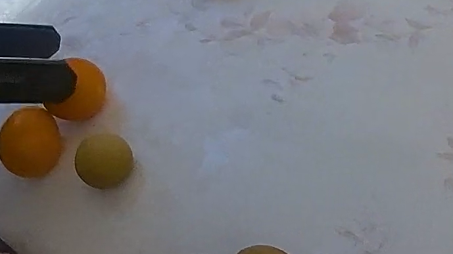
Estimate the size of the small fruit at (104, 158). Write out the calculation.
True span ≈ 2.4 cm
Opposite edges: (104, 133), (104, 190)
Apparent span = 190 − 133 = 57 px
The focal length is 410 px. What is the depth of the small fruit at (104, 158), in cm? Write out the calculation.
Distance from the camera = focal length × true span ÷ apparent span = 410 × 2.4 ÷ 57 = 17.3 cm
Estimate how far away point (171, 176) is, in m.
0.17
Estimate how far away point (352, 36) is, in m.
0.17
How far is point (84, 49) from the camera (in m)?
0.22
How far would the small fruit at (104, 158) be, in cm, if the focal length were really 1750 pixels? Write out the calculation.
Distance from the camera = focal length × true span ÷ apparent span = 1750 × 2.4 ÷ 57 = 73.7 cm
